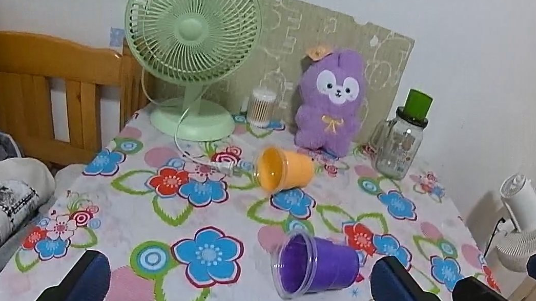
1. After trading the spots of the green desk fan seen at x=193, y=15 and the purple cup seen at x=310, y=257, which way would the green desk fan seen at x=193, y=15 have moved in the picture, left or right?
right
2. If the green desk fan seen at x=193, y=15 were mistakenly moved to exactly where the orange cup seen at x=279, y=169 is, would it shift to the left or right?
right
3. Which should you avoid if you want the smaller object, the purple plush toy seen at x=333, y=84 or the orange cup seen at x=279, y=169?
the purple plush toy
4. Which would use up more space in a suitcase: the purple plush toy seen at x=333, y=84 or the purple cup seen at x=310, y=257?
the purple plush toy
